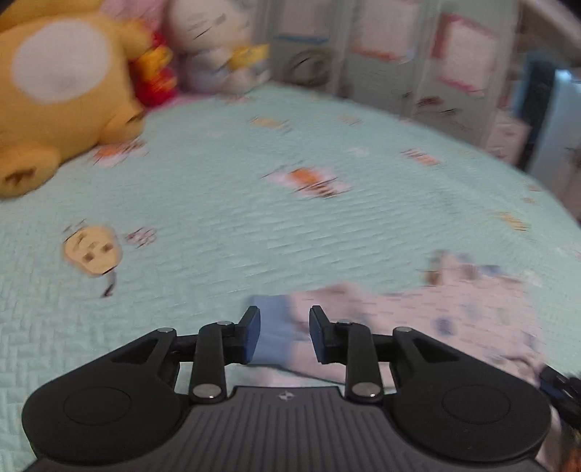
Query: Say which is nearer to the lens: pixel (291,38) or pixel (66,235).
[A] pixel (66,235)
[B] pixel (291,38)
Result: [A]
Query: Is pixel (280,345) farther from the camera than pixel (380,62), or is it the other way around?
[A] pixel (280,345)
[B] pixel (380,62)
Result: [B]
Query: Estimate the real-world distance between pixel (66,235) and pixel (380,62).
[A] 2291 millimeters
[B] 4633 millimeters
[C] 1611 millimeters
[D] 3258 millimeters
Result: [A]
Query: Tell me if pixel (475,183) is farther away than pixel (113,102).
[A] Yes
[B] No
Result: [A]
